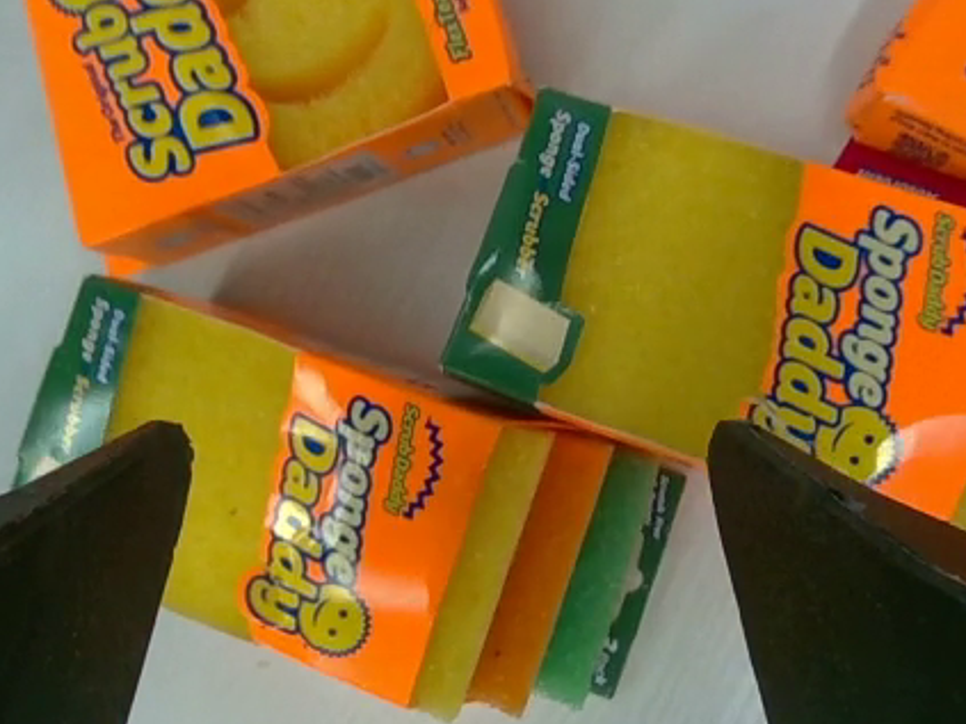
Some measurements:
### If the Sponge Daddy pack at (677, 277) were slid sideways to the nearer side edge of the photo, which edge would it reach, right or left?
right

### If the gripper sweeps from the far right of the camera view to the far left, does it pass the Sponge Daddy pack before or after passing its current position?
before

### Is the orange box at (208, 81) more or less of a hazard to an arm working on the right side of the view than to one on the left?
less

